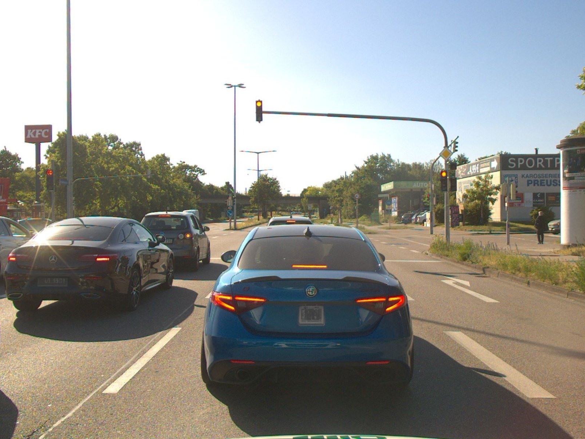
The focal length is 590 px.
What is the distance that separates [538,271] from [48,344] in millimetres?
11001

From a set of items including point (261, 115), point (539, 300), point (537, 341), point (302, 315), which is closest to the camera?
point (302, 315)

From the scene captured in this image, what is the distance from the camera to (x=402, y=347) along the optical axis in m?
4.53

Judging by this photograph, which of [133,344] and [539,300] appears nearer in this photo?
[133,344]

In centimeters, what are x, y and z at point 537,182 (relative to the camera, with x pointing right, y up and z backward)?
(2308, 334, -5505)

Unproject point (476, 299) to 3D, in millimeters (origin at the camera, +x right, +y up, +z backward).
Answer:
(3520, -1451, -11198)

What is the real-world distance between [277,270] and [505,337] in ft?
13.7

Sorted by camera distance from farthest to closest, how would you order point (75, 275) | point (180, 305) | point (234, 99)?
point (234, 99) > point (180, 305) > point (75, 275)

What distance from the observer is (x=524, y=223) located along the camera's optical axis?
53.0 meters

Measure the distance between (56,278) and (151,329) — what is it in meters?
1.68

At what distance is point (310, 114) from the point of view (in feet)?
80.8

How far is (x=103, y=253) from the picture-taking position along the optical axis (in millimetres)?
8756

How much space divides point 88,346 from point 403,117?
19787mm

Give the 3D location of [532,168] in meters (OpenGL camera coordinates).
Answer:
(22.62, 4.60, -54.98)

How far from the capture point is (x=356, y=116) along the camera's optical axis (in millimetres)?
24634

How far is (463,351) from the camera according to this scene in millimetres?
6926

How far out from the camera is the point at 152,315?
30.0 feet

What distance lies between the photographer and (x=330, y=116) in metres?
24.7

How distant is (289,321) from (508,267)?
12766 millimetres

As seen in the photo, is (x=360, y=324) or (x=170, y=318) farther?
(x=170, y=318)

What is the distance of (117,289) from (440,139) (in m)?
18.7

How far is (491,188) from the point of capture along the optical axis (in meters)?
52.9

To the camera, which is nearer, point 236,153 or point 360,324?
point 360,324
